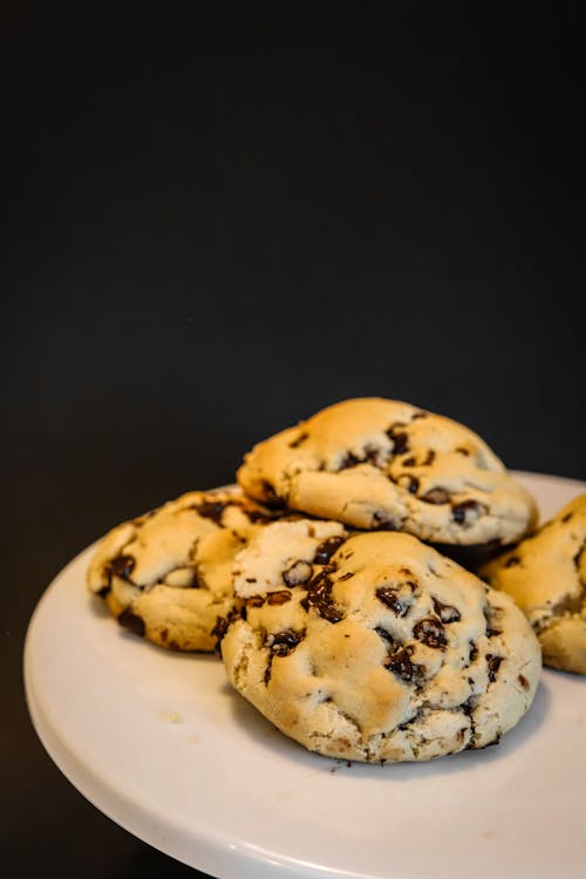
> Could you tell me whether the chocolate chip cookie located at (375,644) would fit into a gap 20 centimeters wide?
Yes
